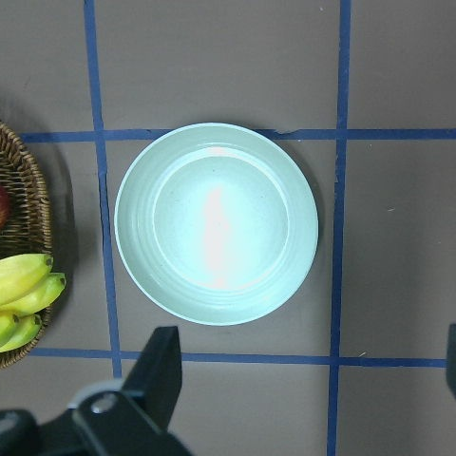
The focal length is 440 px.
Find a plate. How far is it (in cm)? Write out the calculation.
Position in the image: (215, 218)
Opposite edges: (114, 224), (317, 224)
Size in pixels = 317 − 114 = 203 px
Real size ≈ 19.5 cm
Distance from the camera = focal length × real size ÷ size in pixels = 440 × 19.5 ÷ 203 = 42.3 cm
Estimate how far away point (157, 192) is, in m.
0.434
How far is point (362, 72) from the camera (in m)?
0.410
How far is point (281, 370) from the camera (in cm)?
47.5
